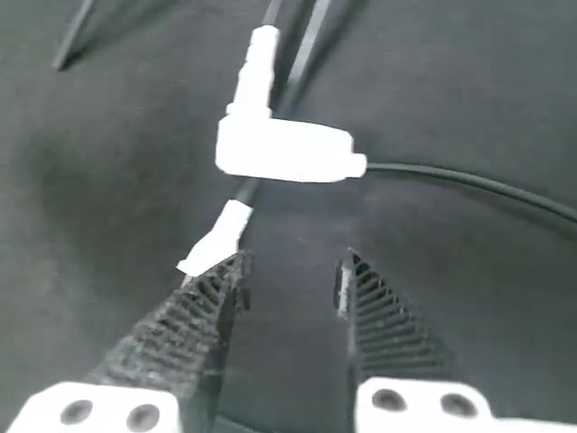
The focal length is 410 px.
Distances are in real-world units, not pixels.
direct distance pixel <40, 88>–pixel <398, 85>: 16.7 cm
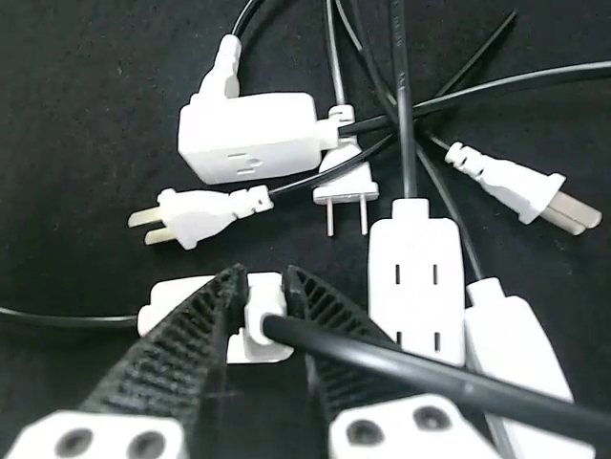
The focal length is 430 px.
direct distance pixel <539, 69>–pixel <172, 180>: 15.2 cm
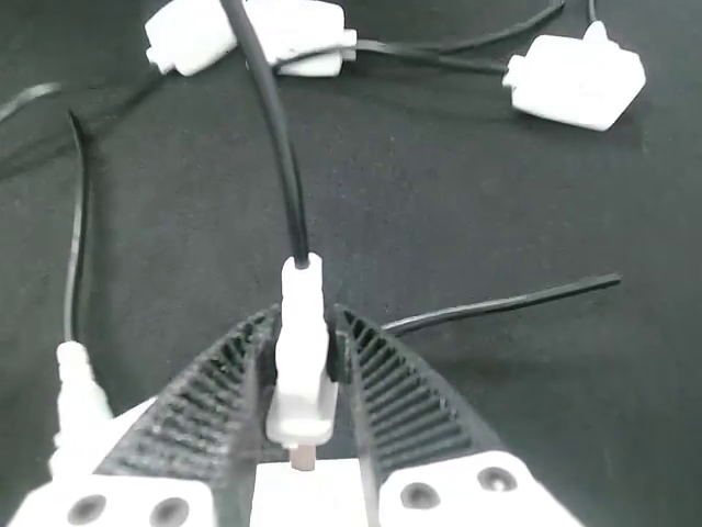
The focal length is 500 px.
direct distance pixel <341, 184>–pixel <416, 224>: 3.8 cm
